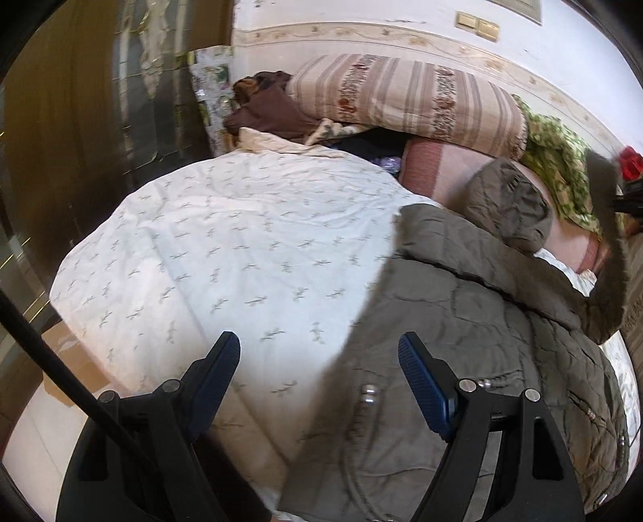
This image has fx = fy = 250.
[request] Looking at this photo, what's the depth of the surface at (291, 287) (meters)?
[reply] 0.31 m
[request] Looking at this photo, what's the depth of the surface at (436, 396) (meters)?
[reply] 0.07 m
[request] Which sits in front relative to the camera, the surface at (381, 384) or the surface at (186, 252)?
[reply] the surface at (381, 384)
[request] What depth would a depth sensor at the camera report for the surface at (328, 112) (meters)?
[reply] 0.66 m
